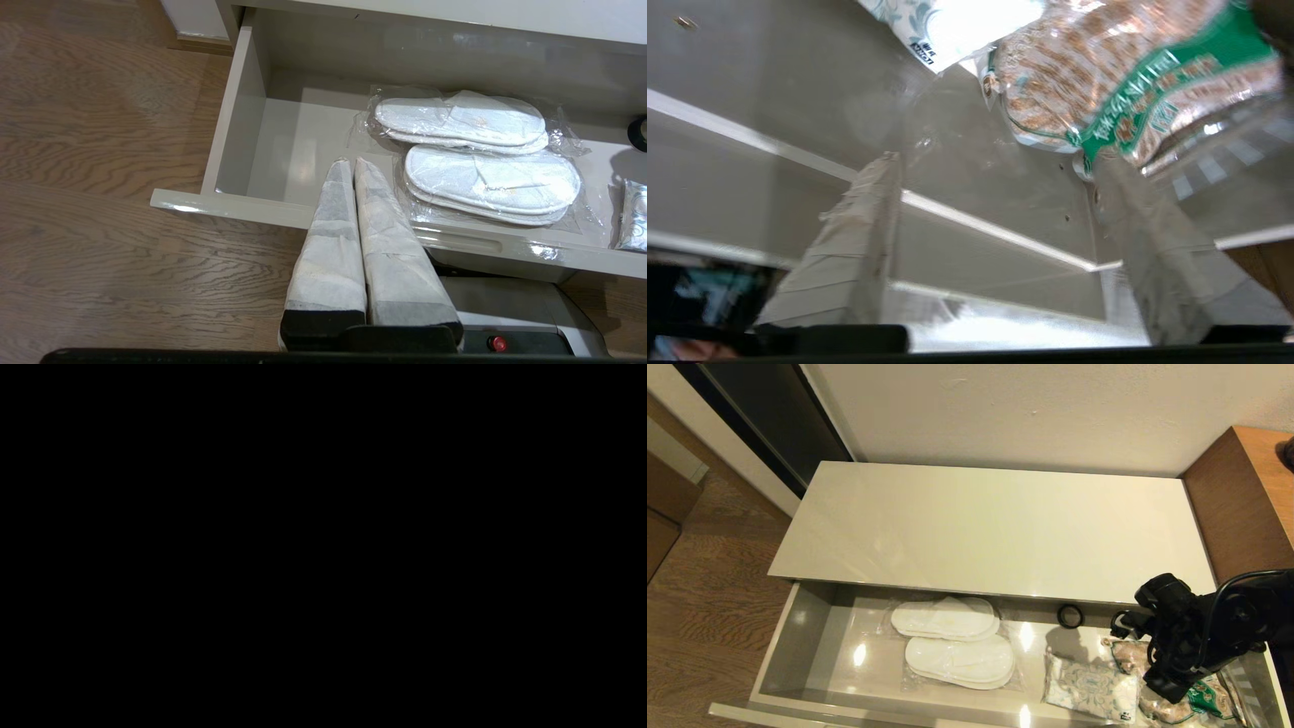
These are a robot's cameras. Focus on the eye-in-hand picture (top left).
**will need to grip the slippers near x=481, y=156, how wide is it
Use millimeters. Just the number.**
102

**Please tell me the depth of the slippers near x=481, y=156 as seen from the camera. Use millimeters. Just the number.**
528

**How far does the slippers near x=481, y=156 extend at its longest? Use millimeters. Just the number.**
266

